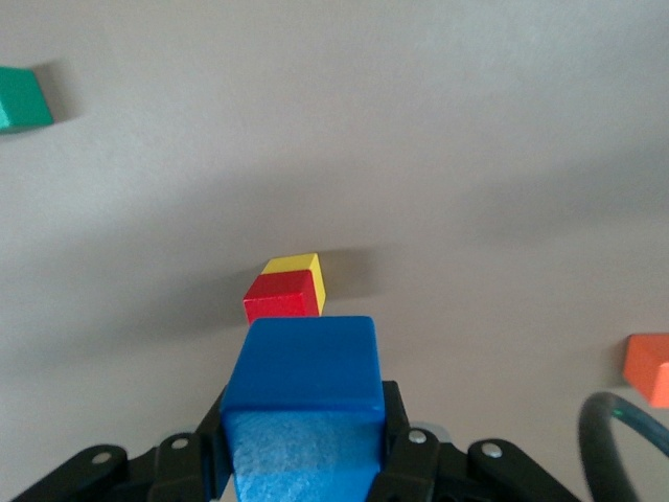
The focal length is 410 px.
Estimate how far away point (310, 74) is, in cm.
34.6
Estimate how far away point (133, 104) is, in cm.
36.7
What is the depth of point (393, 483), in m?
0.089
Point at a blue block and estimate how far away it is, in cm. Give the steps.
Pixel: (303, 410)
Endpoints: (221, 409), (384, 409)
Apparent span = 384 - 221 = 163 px
Real span ≈ 4.9 cm
Depth = focal length * real span / apparent span = 410 * 4.9 / 163 = 12.3 cm
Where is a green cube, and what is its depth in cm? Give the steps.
Pixel: (24, 110)
Endpoints: (26, 69), (26, 130)
Apparent span = 130 - 69 = 61 px
Real span ≈ 5.3 cm
Depth = focal length * real span / apparent span = 410 * 5.3 / 61 = 35.6 cm
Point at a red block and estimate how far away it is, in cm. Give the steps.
Pixel: (282, 293)
Endpoints: (243, 300), (315, 292)
Apparent span = sqrt((315 - 243)^2 + (300 - 292)^2) = 72 px
Real span ≈ 6.1 cm
Depth = focal length * real span / apparent span = 410 * 6.1 / 72 = 34.7 cm
